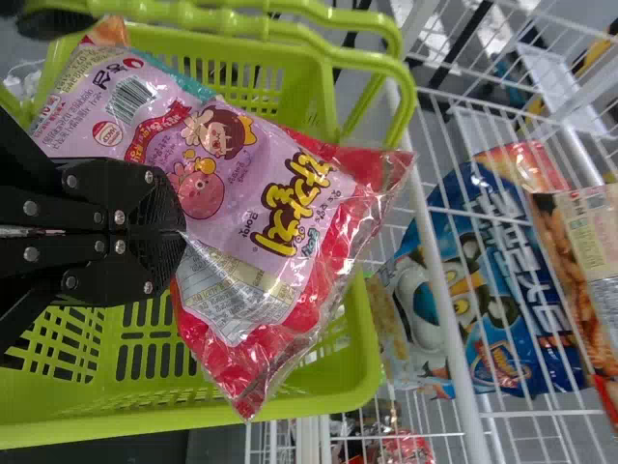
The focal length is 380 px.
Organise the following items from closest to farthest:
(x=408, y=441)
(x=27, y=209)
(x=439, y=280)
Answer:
1. (x=27, y=209)
2. (x=439, y=280)
3. (x=408, y=441)

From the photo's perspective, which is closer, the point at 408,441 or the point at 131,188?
the point at 131,188

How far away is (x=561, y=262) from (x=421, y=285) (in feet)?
0.585

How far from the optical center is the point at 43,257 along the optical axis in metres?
0.099

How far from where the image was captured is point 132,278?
0.138m

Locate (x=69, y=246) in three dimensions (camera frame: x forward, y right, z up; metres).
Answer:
(0.108, -0.070, -0.005)

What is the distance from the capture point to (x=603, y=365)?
0.285 m

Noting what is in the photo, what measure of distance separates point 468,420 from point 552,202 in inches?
8.45

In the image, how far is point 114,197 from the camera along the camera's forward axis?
0.419ft

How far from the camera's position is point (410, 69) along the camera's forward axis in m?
2.251

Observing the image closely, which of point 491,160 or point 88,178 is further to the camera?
point 491,160

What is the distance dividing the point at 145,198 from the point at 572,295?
333 mm

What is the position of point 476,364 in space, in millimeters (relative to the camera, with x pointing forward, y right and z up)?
(409, 176, -147)

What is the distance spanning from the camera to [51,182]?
10.7cm

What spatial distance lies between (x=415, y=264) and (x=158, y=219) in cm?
40.0

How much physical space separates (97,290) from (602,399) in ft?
1.120

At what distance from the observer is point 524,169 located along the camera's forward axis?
1.428ft

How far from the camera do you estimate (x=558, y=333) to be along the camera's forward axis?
0.365 m

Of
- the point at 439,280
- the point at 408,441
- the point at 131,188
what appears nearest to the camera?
the point at 131,188

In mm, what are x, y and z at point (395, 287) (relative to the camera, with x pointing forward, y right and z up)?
(515, 111, -78)

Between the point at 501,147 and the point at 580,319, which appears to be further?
the point at 501,147

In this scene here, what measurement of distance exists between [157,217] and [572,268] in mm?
323

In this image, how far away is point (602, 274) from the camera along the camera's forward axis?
293mm
